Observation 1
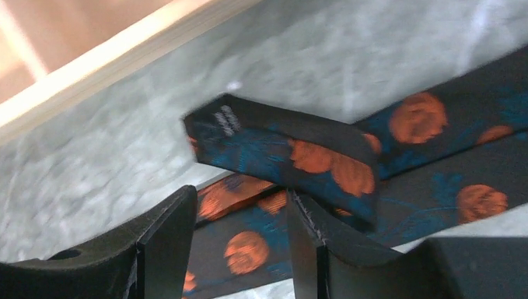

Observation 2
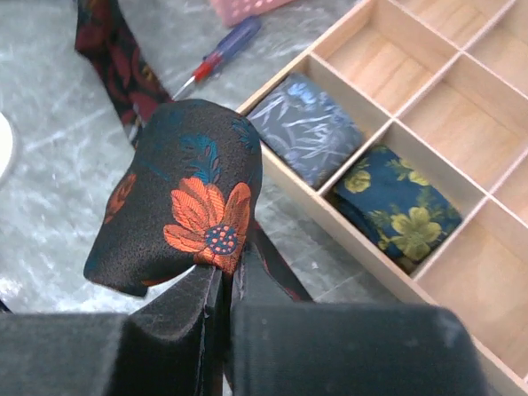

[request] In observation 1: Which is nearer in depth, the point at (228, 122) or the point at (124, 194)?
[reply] the point at (228, 122)
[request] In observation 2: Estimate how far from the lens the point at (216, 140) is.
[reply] 0.132 m
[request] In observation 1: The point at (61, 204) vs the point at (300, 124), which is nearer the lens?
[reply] the point at (300, 124)
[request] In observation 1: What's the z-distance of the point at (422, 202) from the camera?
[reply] 0.158 m
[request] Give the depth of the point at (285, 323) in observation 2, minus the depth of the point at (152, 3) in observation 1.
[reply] -0.111 m
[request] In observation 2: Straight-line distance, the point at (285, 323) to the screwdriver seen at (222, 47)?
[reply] 0.439 m
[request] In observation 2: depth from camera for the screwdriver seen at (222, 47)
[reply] 0.430 m
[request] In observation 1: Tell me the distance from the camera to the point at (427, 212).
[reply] 0.159 m
